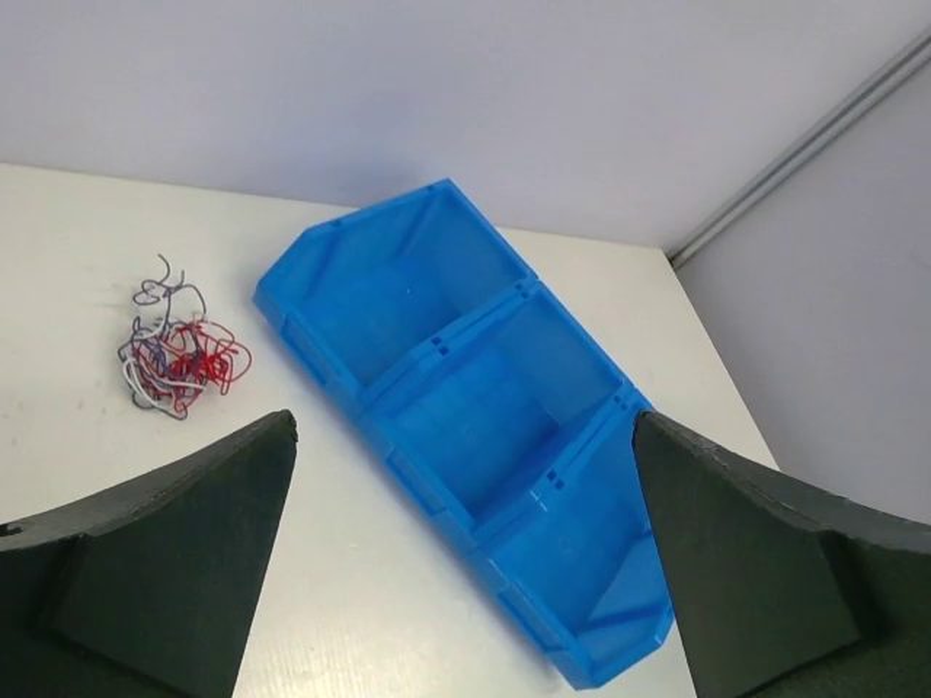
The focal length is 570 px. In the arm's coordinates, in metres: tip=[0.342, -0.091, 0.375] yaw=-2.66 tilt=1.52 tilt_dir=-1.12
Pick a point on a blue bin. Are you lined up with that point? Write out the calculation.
Blue bin: at (550, 473)
Where the gripper would land if lowered vertically: (225, 642)
Error right in the image: about 0.216 m
Error up in the image: about 0.134 m
Image right, in the arm's axes = (cos(yaw), sin(yaw)) = (cos(-2.66), sin(-2.66)) = (-0.886, -0.463)
Image up, in the arm's axes = (-sin(yaw), cos(yaw)) = (0.463, -0.886)
Move = error right * image right + error up * image up = 0.216 * (-0.886, -0.463) + 0.134 * (0.463, -0.886) = (-0.129, -0.219) m
Goal = tip + move = (0.342, -0.091) + (-0.129, -0.219) = (0.213, -0.310) m
Distance to move = sqrt((-0.129)^2 + (-0.219)^2) = 0.254 m
Lined up (within 0.02 m)? 0.254 >= 0.02, so no
